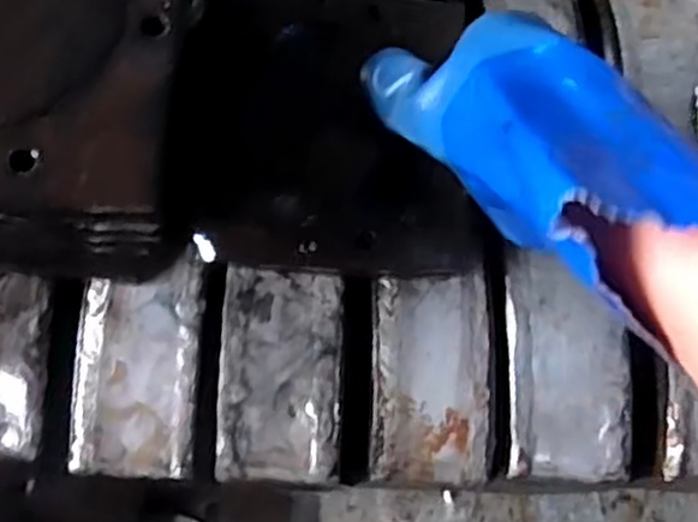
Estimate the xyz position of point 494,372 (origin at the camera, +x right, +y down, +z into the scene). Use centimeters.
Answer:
(7.2, 5.5, 43.0)

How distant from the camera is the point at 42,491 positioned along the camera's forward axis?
50.5 centimetres

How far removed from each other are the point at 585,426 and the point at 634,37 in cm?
23.5

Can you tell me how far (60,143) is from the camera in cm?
30.4

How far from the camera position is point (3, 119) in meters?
0.301

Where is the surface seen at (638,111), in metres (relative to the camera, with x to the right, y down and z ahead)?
(0.110, -0.058, 0.323)

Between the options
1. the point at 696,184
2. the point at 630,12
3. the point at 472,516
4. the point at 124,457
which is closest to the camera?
the point at 696,184

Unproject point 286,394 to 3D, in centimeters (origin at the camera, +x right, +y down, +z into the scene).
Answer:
(-3.1, 6.5, 41.2)

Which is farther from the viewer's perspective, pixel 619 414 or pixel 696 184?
pixel 619 414

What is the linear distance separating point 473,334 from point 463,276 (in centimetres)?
3.1

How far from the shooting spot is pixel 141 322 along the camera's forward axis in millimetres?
411

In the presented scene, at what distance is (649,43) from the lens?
0.504m

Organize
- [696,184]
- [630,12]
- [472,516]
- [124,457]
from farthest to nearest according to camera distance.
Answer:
[472,516] > [630,12] > [124,457] > [696,184]

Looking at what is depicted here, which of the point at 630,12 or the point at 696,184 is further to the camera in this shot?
the point at 630,12

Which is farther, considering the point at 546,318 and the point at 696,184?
the point at 546,318

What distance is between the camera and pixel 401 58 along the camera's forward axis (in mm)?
413

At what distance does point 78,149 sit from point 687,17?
1.282ft

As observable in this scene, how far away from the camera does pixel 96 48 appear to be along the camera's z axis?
0.317 m

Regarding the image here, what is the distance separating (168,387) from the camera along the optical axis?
0.407m

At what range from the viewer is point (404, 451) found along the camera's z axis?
42.4 centimetres

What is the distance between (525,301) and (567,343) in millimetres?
29

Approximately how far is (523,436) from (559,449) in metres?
0.019

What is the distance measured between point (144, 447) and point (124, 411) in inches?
0.80
